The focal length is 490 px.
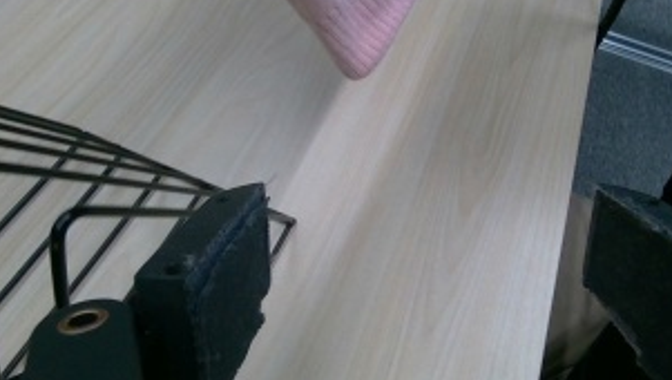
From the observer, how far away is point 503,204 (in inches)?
12.97

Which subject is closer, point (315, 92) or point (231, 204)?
point (231, 204)

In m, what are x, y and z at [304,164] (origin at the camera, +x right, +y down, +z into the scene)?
(-0.021, -0.018, 0.343)

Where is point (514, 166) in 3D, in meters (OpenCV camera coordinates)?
(0.132, -0.017, 0.345)

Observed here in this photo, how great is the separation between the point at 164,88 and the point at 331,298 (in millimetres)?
204

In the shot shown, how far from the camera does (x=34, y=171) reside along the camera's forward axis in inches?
13.08

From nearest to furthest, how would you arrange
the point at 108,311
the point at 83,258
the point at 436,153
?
the point at 108,311 → the point at 83,258 → the point at 436,153

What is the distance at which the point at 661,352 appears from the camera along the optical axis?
2.91 inches

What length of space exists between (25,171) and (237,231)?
0.309m

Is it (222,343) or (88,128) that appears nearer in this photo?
(222,343)

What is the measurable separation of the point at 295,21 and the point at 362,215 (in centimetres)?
19.0

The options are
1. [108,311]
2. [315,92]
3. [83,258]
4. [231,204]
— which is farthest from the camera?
[315,92]

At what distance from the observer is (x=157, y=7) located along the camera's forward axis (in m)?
0.417

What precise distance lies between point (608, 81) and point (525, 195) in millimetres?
1158

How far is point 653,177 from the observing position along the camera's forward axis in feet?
3.641

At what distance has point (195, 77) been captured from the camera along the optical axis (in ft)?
1.251

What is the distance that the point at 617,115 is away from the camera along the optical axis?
1205 millimetres

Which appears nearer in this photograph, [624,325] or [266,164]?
[624,325]

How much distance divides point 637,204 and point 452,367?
21.8cm

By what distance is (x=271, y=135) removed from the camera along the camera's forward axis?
35.5cm

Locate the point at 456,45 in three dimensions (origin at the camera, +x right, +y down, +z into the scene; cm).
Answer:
(10.3, -12.3, 40.4)

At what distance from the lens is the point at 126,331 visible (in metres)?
0.066
